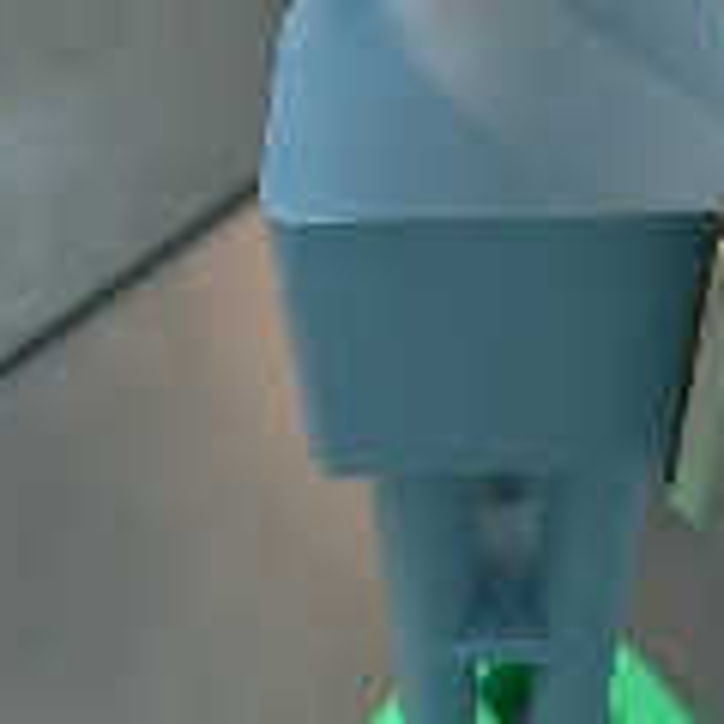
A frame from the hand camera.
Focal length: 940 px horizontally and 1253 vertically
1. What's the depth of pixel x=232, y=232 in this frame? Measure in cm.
Roughly 57.5 cm.
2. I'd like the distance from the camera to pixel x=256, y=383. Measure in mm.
513 mm.
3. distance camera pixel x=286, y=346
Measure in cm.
The camera is 52.3 cm from pixel x=286, y=346.
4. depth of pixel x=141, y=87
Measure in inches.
Pixel x=141, y=87 sits about 22.0 in away.
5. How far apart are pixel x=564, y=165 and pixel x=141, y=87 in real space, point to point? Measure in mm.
Around 475 mm.
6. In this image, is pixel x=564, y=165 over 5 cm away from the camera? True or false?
True.
